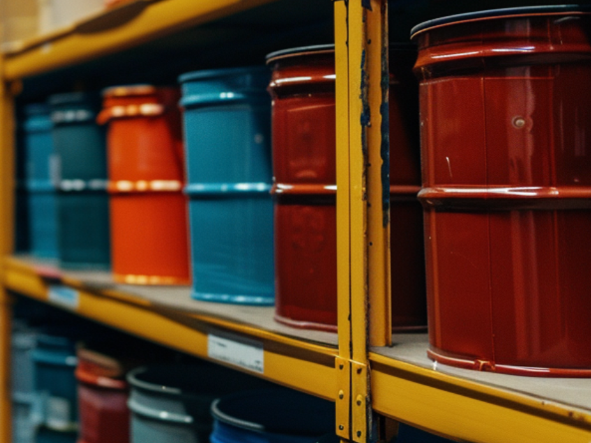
**Question:** Is the blue paint can at (229, 184) nearer the camera than the orange bucket on lower shelf at (146, 185), or is it the reverse?
**Answer:** blue paint can

**Question:** Measure longest side of the blue paint can at (229, 184). Measure in m.
**Answer:** 0.4

**Question:** Straight-line distance, the red bucket on lower shelf at (522, 194) to the orange bucket on lower shelf at (146, 185) in m?
**Answer:** 0.9

